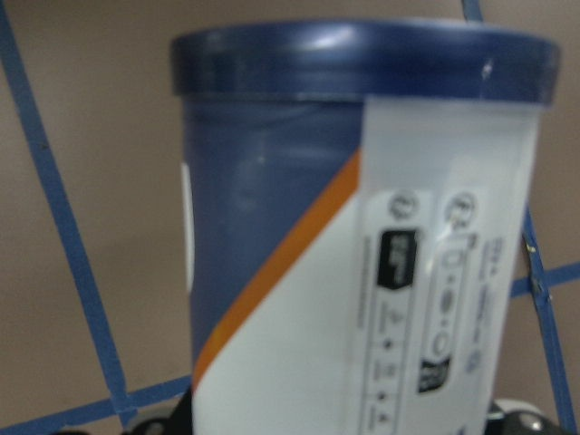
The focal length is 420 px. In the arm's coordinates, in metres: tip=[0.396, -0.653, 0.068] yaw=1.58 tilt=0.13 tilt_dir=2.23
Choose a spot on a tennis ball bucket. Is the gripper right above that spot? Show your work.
Tennis ball bucket: at (359, 160)
Where the gripper would land: (301, 323)
Error right in the picture ≈ -0.010 m, after correcting for the viewing angle (in raw pixels, the point is right of the landing spot)
Error up in the picture ≈ 0.069 m
Picture right, in the arm's axes = (cos(yaw), sin(yaw)) = (cos(1.58), sin(1.58)) = (-0.009, 1.000)
Picture up, in the arm's axes = (-sin(yaw), cos(yaw)) = (-1.000, -0.009)
Move = error right × picture right + error up × picture up = -0.010 × (-0.009, 1.000) + 0.069 × (-1.000, -0.009) = (-0.069, -0.011) m
Goal = tip + move = (0.396, -0.653) + (-0.069, -0.011) = (0.327, -0.664) m
Length of the move = √((-0.069)² + (-0.011)²) = 0.070 m
Lined up (within 0.02 m)? 0.070 ≥ 0.02, so no
